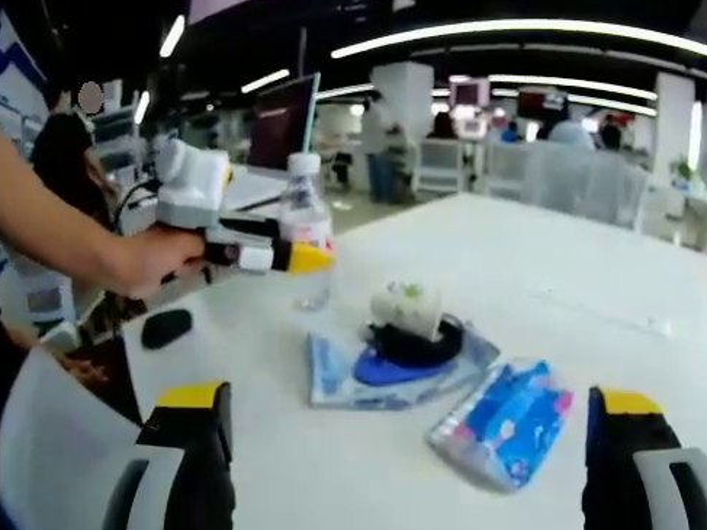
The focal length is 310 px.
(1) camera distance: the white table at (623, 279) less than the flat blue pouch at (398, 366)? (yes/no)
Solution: No
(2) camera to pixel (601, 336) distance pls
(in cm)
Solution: 33.0 cm
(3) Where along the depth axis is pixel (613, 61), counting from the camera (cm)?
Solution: 286.8 cm
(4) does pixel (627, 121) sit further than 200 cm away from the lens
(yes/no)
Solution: Yes
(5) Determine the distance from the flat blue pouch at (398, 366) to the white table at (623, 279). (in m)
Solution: 0.512 m
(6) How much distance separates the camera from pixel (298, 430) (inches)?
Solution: 11.0 in
